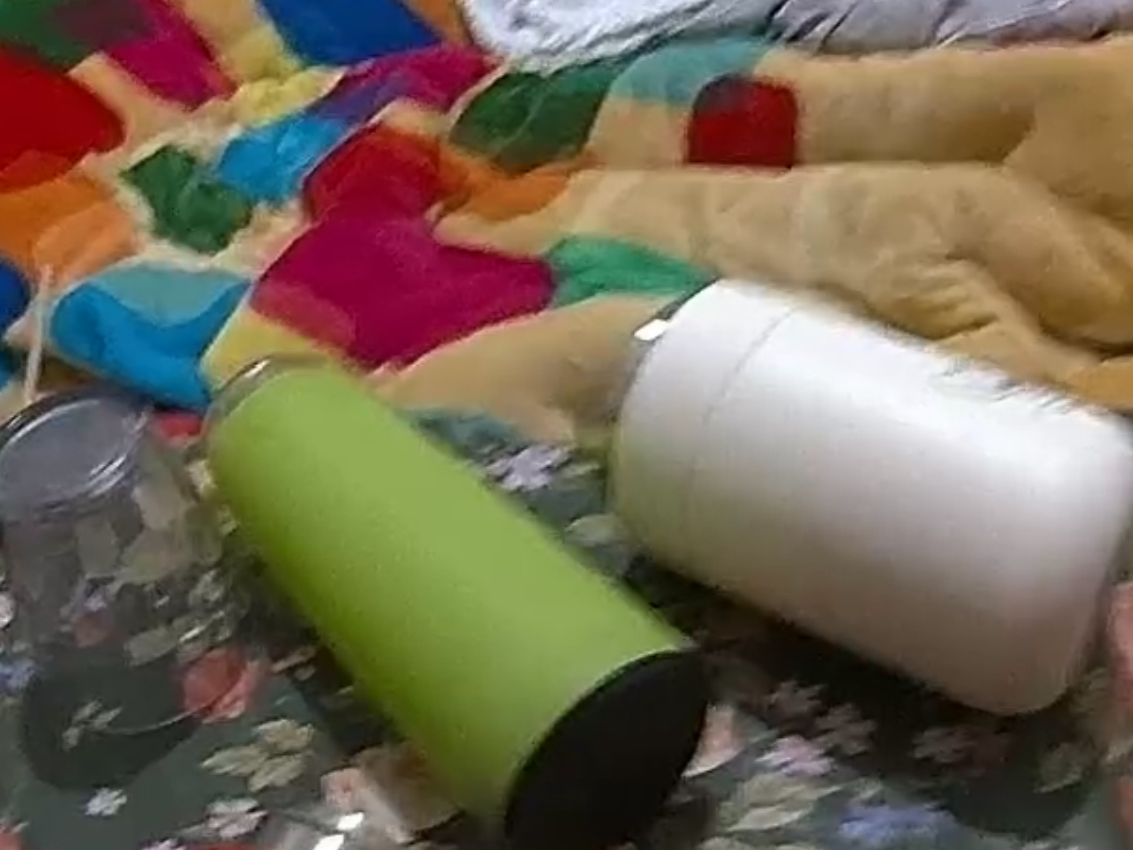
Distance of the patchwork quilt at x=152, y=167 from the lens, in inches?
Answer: 32 in
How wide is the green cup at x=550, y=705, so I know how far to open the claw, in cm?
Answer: 6 cm
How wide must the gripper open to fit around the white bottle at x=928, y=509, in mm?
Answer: 80 mm
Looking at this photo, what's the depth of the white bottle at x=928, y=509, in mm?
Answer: 266 mm
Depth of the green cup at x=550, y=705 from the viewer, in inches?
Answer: 10 in
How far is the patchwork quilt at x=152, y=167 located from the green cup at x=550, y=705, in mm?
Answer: 685 mm
